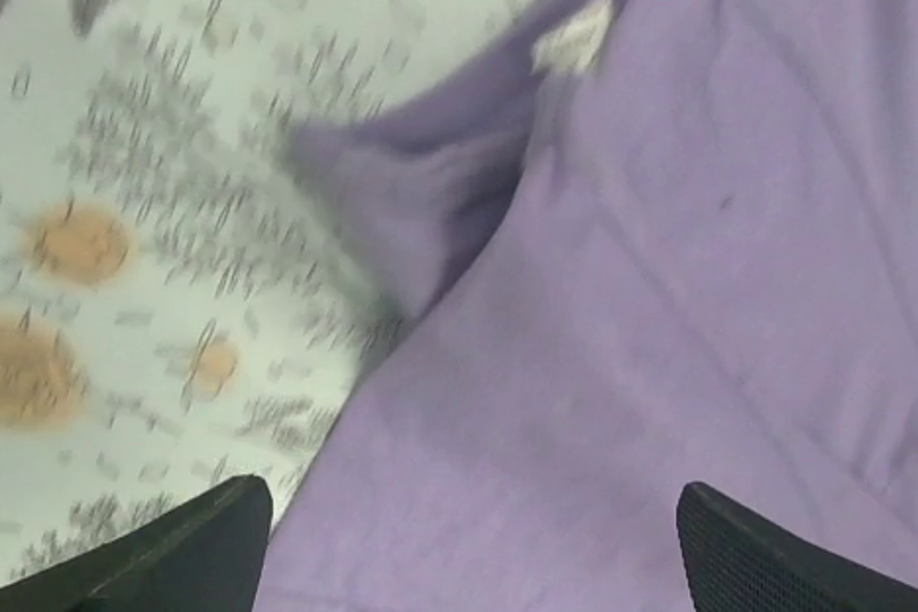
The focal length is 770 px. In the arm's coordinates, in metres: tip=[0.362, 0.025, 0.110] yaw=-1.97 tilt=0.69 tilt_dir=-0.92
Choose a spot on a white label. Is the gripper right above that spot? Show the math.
White label: at (571, 46)
Spot straight below the gripper: (353, 379)
Offset right in the image ≈ 0.062 m
Offset up in the image ≈ 0.095 m
Image right, in the arm's axes = (cos(yaw), sin(yaw)) = (cos(-1.97), sin(-1.97)) = (-0.389, -0.921)
Image up, in the arm's axes = (-sin(yaw), cos(yaw)) = (0.921, -0.389)
Move = offset right × image right + offset up × image up = 0.062 × (-0.389, -0.921) + 0.095 × (0.921, -0.389) = (0.063, -0.094) m
Goal = tip + move = (0.362, 0.025) + (0.063, -0.094) = (0.425, -0.069) m
Length of the move = √(0.063² + (-0.094)²) = 0.113 m
Lined up (within 0.02 m)? 0.113 ≥ 0.02, so no
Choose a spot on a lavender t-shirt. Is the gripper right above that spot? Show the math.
Lavender t-shirt: at (789, 256)
Spot straight below the gripper: (353, 379)
Offset right in the image ≈ 0.154 m
Offset up in the image ≈ 0.032 m
Image right, in the arm's axes = (cos(yaw), sin(yaw)) = (cos(-1.97), sin(-1.97)) = (-0.389, -0.921)
Image up, in the arm's axes = (-sin(yaw), cos(yaw)) = (0.921, -0.389)
Move = offset right × image right + offset up × image up = 0.154 × (-0.389, -0.921) + 0.032 × (0.921, -0.389) = (-0.030, -0.154) m
Goal = tip + move = (0.362, 0.025) + (-0.030, -0.154) = (0.332, -0.129) m
Length of the move = √((-0.030)² + (-0.154)²) = 0.157 m
Lined up (within 0.02 m)? 0.157 ≥ 0.02, so no
